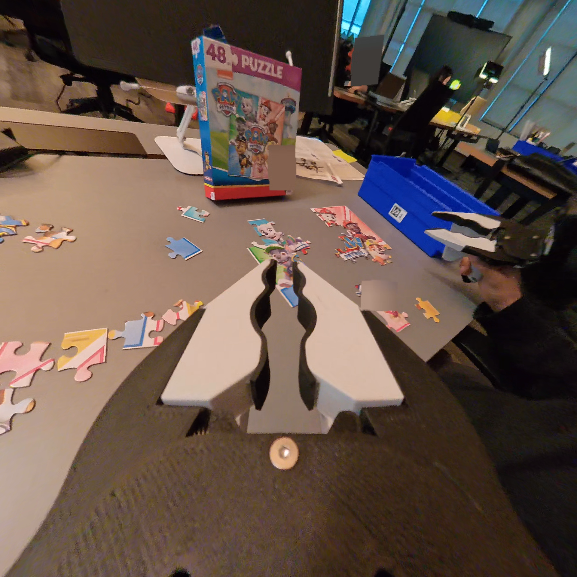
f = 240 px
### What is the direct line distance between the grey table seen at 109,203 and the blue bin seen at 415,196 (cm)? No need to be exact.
59

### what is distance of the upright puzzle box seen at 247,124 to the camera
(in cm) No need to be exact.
41

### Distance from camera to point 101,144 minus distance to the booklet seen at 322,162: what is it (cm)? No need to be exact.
-27

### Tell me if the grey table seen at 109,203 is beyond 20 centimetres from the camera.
yes

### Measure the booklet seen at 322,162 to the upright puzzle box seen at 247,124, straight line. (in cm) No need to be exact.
39

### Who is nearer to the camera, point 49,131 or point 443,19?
point 49,131

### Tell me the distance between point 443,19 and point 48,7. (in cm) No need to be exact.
655

